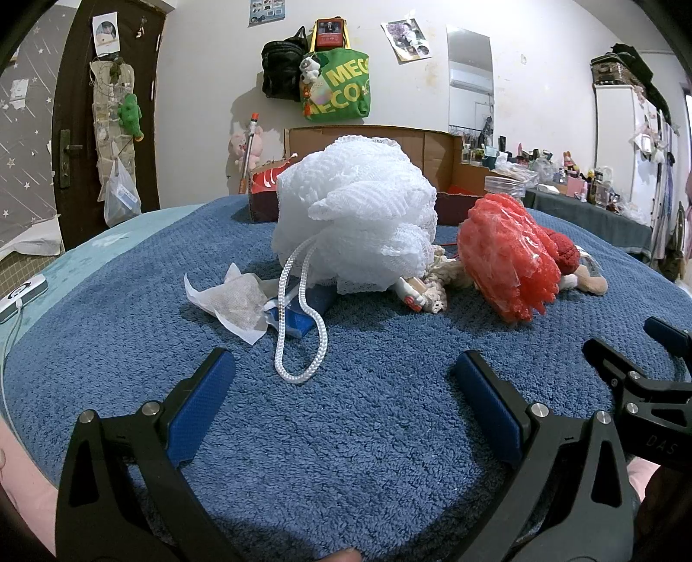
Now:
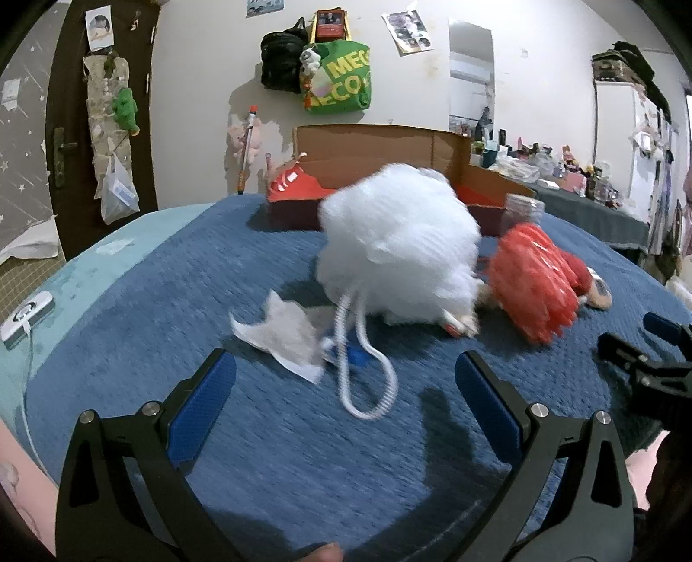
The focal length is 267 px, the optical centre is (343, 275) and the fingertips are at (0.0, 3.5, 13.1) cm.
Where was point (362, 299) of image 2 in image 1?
[306, 261]
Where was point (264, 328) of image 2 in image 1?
[214, 293]
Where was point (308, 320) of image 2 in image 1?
[259, 287]
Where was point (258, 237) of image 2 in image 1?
[240, 227]
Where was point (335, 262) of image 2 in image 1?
[287, 230]
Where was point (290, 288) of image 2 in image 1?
[255, 266]
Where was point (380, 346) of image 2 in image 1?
[331, 316]
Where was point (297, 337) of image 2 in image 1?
[245, 302]
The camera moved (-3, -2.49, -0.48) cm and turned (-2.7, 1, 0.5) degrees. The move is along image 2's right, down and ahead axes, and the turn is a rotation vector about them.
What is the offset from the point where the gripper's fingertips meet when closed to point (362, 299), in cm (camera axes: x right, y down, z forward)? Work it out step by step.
In image 1: (306, 261)
Lens distortion: small
With the camera's turn undone = (306, 261) rotated by (2.7, -1, -0.5) degrees = (301, 249)
Shift in x = 301 - 362 = -61 px
Pixels from centre = 301 - 343 = -42 px
Depth = (focal length * move right - pixels from centre * move ahead) / shift = (267 * (-3) - (-42) * (-0.48)) / (-61) = (-801 - 20.16) / (-61) = -821.16 / (-61) = 13.5 cm
Right of the camera = (x - centre x) * depth / focal length = (362 - 343) * 13.5 / 267 = 1.0 cm
Down from the camera = (y - centre y) * depth / focal length = (299 - 275) * 13.5 / 267 = 1.2 cm
Offset = (right, down, depth) - fingertips = (1.0, 1.2, 13.5) - (0.0, 3.5, 13.1) = (1.0, -2.3, 0.4) cm
Between the fingers? no
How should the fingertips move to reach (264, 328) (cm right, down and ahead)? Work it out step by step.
In image 1: (214, 293)
Lens distortion: too large to triangulate
Estimated depth ~ 13.7 cm
Right of the camera ~ -4.2 cm
Down from the camera ~ 2.8 cm
Offset = (right, down, depth) - fingertips = (-4.2, 2.8, 13.7) - (0.0, 3.5, 13.1) = (-4.2, -0.7, 0.6) cm
Between the fingers? maybe
